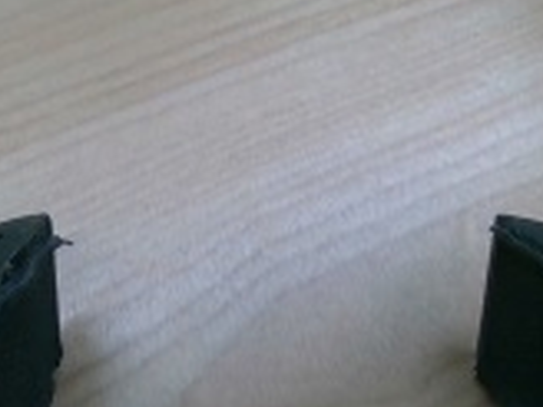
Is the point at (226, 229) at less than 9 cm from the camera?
nope
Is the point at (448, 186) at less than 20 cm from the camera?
yep
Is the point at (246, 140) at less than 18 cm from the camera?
yep
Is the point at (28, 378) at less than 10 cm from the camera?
yep
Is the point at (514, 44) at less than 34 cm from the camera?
yep
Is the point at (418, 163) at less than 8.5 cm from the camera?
nope
